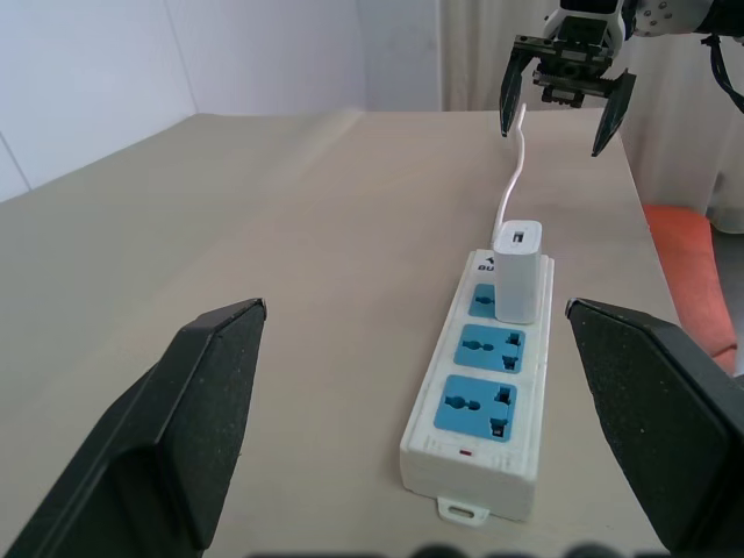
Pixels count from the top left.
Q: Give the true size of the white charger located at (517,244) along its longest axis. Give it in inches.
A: approximately 2.3 inches
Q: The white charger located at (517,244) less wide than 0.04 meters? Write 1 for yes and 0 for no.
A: 1
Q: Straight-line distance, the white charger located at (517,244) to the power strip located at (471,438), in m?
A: approximately 0.104 meters
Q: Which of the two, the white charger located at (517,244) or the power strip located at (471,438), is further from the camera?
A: the white charger
